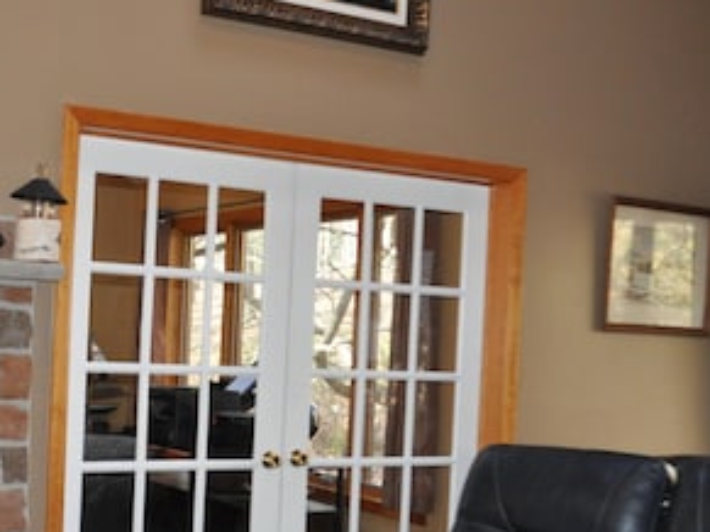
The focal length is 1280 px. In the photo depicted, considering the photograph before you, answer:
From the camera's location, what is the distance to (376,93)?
485cm

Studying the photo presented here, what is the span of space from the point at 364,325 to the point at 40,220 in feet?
5.03

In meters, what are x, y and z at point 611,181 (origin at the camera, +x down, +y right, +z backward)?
(-0.35, 1.08, -5.53)

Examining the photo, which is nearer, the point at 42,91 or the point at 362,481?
the point at 42,91

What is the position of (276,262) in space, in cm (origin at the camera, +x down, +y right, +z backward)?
(-1, -29, -467)

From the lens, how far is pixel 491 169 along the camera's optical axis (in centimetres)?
515

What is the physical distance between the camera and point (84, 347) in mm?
4195

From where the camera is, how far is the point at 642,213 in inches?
221

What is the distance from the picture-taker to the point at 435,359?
509 centimetres

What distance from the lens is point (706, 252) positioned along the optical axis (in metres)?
5.84

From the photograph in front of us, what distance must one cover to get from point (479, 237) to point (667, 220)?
982 millimetres

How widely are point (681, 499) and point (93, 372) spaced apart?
1929 mm

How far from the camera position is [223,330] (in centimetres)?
452

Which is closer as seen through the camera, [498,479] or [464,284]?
[498,479]

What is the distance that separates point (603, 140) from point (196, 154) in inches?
74.9

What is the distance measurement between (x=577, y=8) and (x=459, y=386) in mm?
1649

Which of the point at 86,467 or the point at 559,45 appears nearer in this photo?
the point at 86,467

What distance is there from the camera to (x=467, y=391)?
16.9 ft

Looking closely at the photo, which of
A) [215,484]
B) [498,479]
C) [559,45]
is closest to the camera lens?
[498,479]

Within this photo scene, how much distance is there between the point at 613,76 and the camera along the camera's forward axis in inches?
219

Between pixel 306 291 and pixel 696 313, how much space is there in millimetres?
2003

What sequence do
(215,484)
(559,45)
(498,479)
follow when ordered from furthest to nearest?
(559,45) > (215,484) > (498,479)

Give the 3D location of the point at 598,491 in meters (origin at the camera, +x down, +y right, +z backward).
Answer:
(0.61, 0.65, -3.47)
